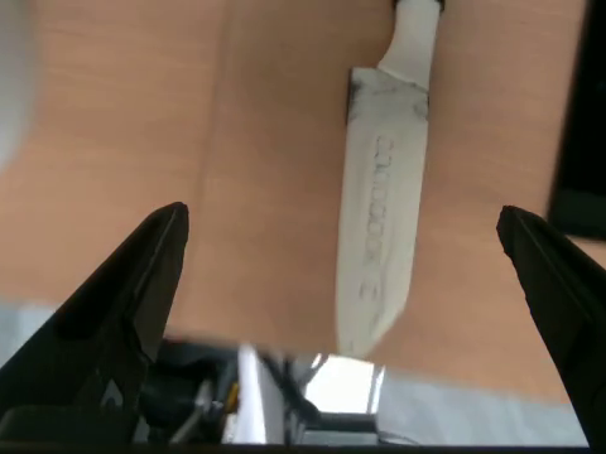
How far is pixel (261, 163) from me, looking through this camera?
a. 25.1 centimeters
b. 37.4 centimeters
a
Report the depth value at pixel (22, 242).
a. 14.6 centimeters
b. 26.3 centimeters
b
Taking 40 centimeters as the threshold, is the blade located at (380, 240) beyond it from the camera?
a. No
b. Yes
a
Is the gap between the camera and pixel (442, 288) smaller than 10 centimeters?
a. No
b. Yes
a
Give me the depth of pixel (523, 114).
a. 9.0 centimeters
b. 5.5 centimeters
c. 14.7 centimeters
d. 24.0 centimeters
d
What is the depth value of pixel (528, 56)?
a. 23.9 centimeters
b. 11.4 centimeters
a
